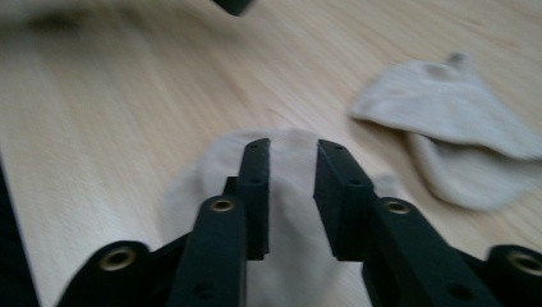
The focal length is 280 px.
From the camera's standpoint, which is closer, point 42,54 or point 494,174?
point 494,174

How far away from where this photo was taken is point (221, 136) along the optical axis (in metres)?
0.163

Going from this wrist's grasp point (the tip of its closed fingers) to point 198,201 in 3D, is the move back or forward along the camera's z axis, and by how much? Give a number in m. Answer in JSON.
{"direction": "forward", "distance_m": 0.024}

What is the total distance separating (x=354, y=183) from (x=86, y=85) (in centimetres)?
18.4

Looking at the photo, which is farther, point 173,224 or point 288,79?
point 288,79

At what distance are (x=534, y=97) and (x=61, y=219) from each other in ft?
1.018

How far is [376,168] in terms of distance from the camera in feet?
0.522

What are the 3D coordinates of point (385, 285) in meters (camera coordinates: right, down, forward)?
(0.025, 0.029, 0.061)

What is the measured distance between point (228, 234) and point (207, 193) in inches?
3.16

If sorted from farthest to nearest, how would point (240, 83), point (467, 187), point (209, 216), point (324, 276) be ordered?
point (240, 83), point (467, 187), point (324, 276), point (209, 216)

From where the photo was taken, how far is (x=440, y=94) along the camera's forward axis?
170 mm

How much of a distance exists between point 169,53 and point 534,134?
0.756 feet

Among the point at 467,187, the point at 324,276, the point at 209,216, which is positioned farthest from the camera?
the point at 467,187

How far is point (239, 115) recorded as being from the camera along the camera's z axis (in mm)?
173

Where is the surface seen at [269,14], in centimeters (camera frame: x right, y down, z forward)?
(-0.1, -11.7, 23.4)

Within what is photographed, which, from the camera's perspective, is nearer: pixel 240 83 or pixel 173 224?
pixel 173 224

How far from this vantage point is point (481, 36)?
0.240 meters

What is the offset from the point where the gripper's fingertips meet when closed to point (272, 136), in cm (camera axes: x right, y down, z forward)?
(-0.7, -1.7, 5.3)

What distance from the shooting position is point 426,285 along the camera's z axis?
45mm

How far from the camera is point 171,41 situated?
8.15 inches

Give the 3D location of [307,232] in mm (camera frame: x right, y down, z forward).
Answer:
(17, 37, 132)

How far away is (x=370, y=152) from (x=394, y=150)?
16 millimetres

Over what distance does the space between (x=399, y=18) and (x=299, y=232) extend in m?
0.218

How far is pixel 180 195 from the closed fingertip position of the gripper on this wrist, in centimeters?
6.1

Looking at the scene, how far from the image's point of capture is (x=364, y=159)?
16.2 centimetres

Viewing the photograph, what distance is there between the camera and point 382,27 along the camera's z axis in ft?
0.771

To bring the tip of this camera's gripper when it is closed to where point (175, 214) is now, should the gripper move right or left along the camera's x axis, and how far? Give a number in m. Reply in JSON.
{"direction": "left", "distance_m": 0.054}
